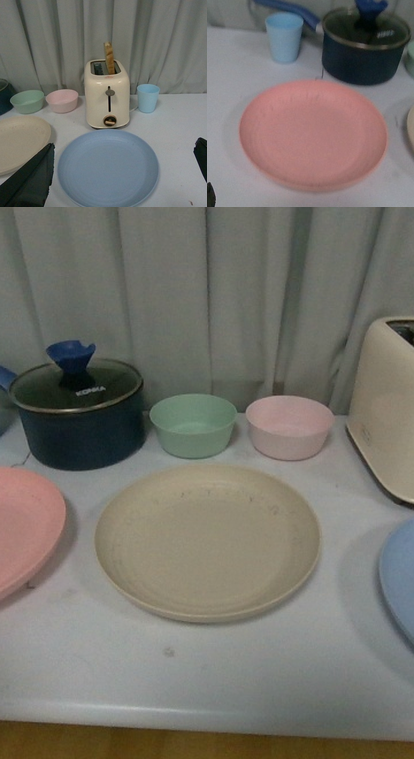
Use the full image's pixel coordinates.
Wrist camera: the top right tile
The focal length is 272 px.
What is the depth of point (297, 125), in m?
0.456
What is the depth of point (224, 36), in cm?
66.5
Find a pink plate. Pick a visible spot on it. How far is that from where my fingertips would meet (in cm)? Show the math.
Where the fingertips would meet: pixel (318, 185), depth ≈ 10.2 cm
Pink plate: pixel (312, 132), depth ≈ 44.8 cm
Ahead = object depth - fingertip depth = 44.8 - 10.2 = 34.6 cm
Right of the fingertips ≈ 2.1 cm
Down from the fingertips ≈ -1.5 cm
Total distance = √(ahead² + right² + down²) = √(34.6² + 2.1² + (-1.5)²) = 34.7 cm
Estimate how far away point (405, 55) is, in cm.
61.9
